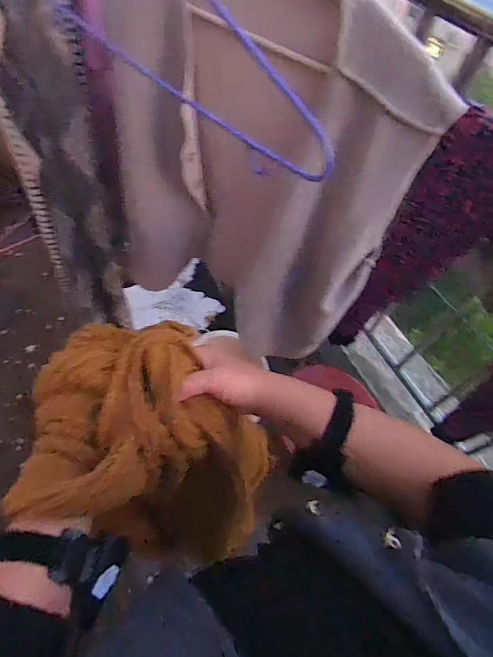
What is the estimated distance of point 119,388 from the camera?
39.7 cm

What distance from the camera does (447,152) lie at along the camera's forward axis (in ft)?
2.607

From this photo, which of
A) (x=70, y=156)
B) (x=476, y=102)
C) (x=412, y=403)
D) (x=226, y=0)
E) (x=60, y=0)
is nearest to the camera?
(x=226, y=0)

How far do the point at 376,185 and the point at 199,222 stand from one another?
375mm

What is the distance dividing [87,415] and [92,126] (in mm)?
479

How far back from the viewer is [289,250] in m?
0.590

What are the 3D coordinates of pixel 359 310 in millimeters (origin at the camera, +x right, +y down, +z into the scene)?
(347, -62, 1254)

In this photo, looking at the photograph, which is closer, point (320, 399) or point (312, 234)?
point (320, 399)

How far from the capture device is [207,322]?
5.214 feet

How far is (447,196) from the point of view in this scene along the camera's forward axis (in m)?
0.855

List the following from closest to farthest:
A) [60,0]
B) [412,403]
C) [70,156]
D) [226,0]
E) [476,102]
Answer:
[226,0] → [60,0] → [70,156] → [476,102] → [412,403]

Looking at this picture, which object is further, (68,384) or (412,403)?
(412,403)

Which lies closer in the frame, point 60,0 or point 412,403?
point 60,0

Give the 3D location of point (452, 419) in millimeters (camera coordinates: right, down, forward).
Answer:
(549, 229, 1159)

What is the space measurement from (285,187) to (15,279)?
1.583m

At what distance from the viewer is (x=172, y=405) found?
415mm

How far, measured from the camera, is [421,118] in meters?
0.366

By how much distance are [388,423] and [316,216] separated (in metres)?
0.257

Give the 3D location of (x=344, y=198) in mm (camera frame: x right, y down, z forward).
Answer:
(118, -156, 463)

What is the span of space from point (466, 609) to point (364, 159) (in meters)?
0.369

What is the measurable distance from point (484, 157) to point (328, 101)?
0.507 meters

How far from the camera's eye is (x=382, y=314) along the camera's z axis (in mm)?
1411

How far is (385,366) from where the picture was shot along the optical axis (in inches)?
52.29
